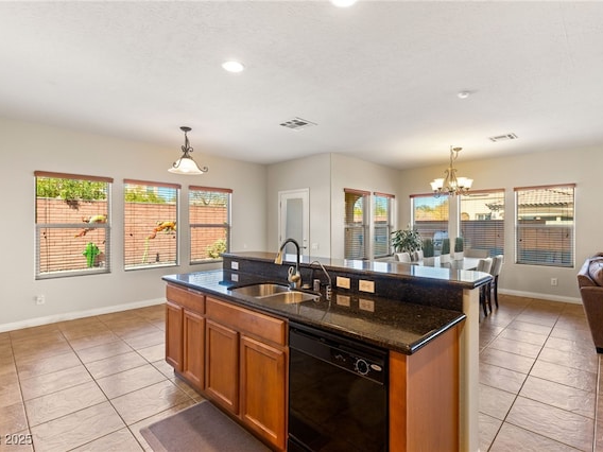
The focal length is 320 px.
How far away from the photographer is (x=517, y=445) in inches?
78.9

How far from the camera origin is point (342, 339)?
1.54m

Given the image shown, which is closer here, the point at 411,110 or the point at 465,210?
the point at 411,110

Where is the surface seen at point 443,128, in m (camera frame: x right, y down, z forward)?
(1.99, -1.36, 4.37)

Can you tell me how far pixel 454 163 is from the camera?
6728 mm

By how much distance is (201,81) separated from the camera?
10.0 ft

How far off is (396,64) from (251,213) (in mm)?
4775

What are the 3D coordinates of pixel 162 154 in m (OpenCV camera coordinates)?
(-2.39, -1.24, 5.59)

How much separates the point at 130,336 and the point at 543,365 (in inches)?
181

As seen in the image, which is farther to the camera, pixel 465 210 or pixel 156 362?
pixel 465 210

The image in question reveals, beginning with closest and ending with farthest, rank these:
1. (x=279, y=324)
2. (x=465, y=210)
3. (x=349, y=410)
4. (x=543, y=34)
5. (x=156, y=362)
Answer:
(x=349, y=410) → (x=279, y=324) → (x=543, y=34) → (x=156, y=362) → (x=465, y=210)

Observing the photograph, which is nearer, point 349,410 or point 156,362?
point 349,410

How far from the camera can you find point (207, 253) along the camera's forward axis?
20.5 feet

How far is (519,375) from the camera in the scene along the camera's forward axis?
2890 millimetres

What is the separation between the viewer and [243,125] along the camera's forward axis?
14.4 ft

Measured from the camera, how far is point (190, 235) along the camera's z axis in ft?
19.7

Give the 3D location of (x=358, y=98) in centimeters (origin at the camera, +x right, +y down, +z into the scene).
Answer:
(62, -138, 340)

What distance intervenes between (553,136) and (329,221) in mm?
3735

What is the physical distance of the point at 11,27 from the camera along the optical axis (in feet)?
7.42

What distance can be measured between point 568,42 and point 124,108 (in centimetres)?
432

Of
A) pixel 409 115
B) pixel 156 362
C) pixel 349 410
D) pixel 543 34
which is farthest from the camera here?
pixel 409 115

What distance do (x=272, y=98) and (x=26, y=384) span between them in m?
3.53

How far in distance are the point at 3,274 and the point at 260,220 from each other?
417cm
